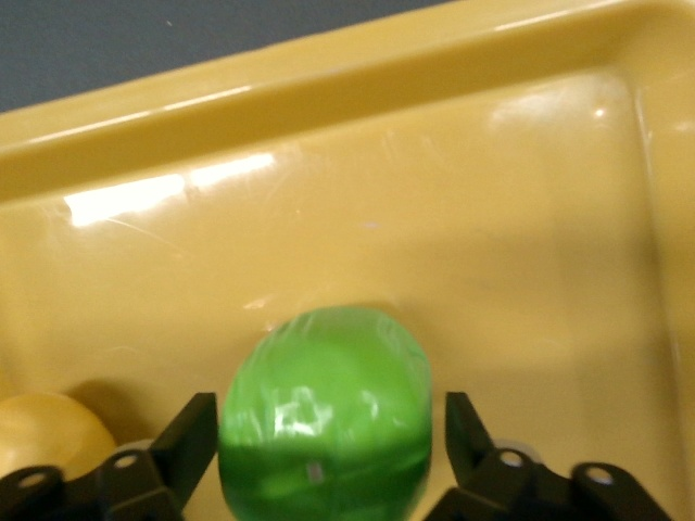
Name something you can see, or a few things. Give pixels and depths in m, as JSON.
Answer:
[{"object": "apple", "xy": [323, 418], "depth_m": 0.114}, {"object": "tray", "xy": [325, 98], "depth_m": 0.156}]

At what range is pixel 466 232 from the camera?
0.553ft

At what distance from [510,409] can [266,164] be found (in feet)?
0.472

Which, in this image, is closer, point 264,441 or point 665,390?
point 264,441

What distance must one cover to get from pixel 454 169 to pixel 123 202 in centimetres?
13.6

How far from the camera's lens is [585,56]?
0.155 metres

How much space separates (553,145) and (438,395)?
111mm

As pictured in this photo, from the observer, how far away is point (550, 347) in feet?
0.567

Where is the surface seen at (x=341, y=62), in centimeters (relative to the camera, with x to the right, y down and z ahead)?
(-0.3, -7.0, 14.6)

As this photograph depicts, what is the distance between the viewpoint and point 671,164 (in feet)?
0.504

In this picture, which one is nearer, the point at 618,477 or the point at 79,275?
the point at 618,477

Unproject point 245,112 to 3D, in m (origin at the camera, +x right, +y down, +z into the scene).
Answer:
(-0.038, -0.055, 0.155)

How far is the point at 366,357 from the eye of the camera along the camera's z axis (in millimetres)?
122

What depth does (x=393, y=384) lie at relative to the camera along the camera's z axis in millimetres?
120

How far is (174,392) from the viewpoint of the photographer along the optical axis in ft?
0.594

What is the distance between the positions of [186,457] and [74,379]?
91mm

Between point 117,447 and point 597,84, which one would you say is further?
point 117,447

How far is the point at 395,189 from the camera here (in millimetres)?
168
